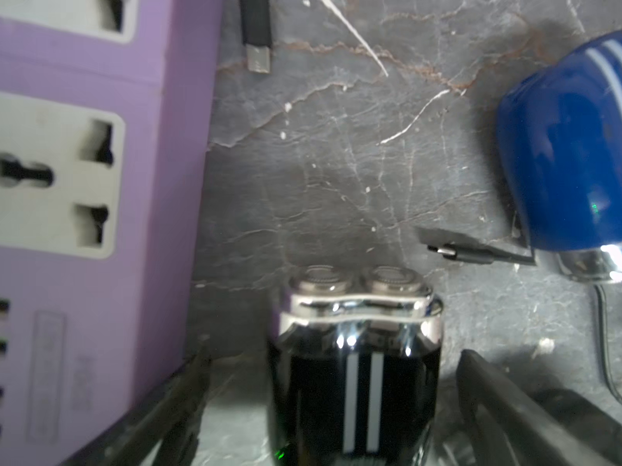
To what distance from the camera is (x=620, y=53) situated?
6.6 cm

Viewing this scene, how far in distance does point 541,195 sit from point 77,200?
5.22 inches

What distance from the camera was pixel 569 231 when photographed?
0.076 m

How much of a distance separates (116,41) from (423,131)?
3.77 inches

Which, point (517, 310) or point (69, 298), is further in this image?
point (517, 310)

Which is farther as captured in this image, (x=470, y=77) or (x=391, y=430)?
(x=470, y=77)

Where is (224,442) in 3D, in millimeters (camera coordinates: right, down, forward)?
(-34, 78, 110)

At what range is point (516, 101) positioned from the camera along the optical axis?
0.079 metres

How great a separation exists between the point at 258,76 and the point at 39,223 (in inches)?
2.89

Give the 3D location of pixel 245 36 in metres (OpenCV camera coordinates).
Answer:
(-0.022, -0.062, 0.087)

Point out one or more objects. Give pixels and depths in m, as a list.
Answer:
- black shaver [352,375]: 0.072 m
- blue shaver [599,154]: 0.068 m
- purple strip [82,202]: 0.068 m

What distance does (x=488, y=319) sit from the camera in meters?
0.106

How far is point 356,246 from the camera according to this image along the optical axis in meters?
0.102

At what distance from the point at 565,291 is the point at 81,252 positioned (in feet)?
0.563

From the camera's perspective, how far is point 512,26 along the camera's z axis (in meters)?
0.092

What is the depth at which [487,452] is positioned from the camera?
78 millimetres

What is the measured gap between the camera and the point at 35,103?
6.6cm
